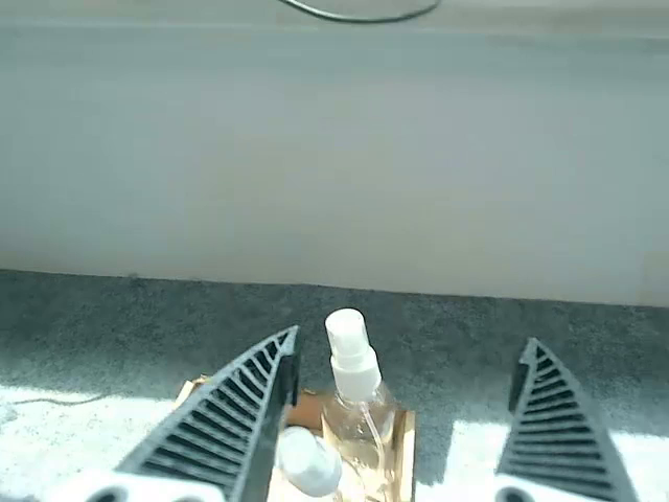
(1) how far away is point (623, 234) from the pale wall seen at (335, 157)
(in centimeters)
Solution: 23.4
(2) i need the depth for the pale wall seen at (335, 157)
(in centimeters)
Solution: 35.2
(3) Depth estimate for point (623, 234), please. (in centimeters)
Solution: 37.1
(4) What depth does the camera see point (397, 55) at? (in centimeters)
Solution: 29.8
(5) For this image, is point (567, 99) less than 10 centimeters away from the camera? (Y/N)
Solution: N
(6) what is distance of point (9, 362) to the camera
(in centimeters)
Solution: 38.3
